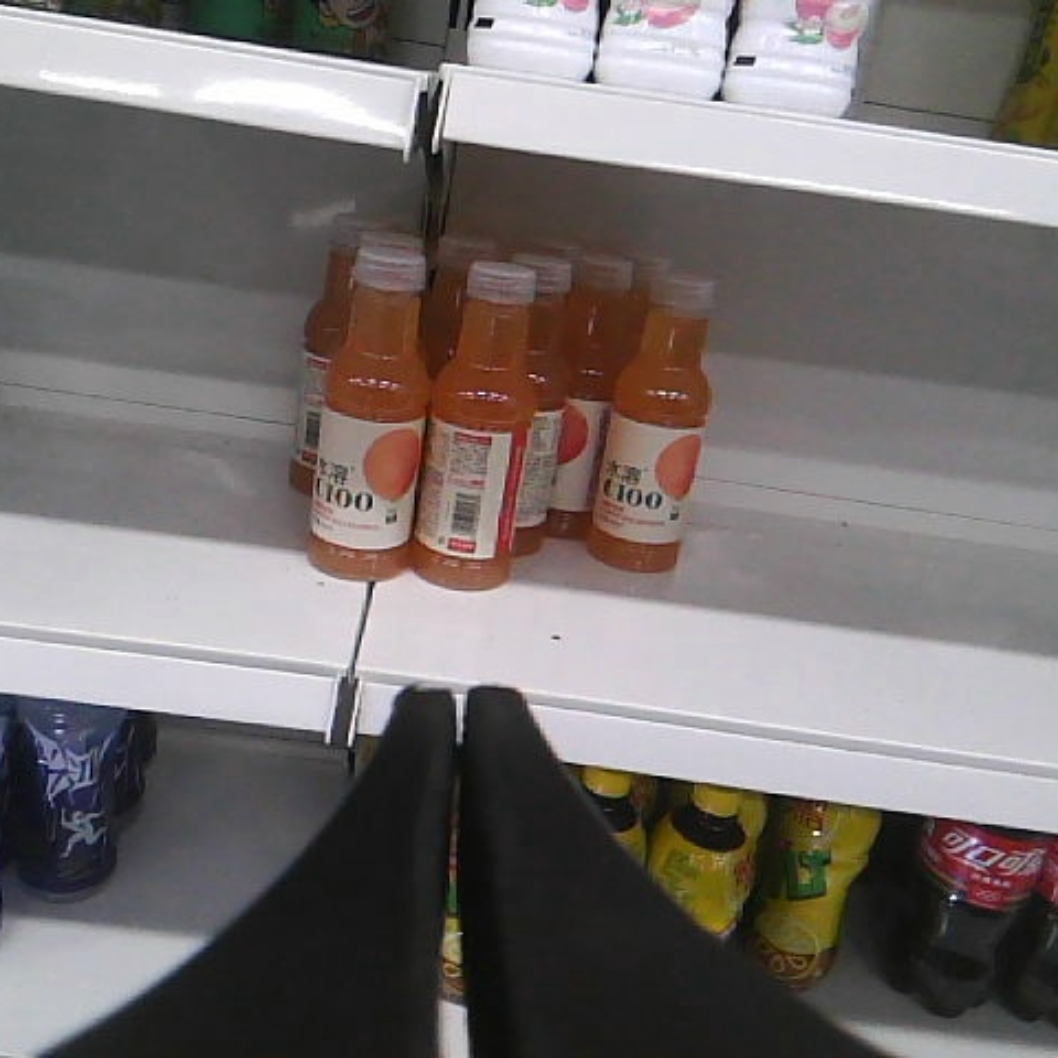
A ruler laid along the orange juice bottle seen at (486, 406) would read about 7.7 in.
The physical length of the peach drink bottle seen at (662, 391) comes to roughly 7.8 in.
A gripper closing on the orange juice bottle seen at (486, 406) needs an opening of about 2.3 in.
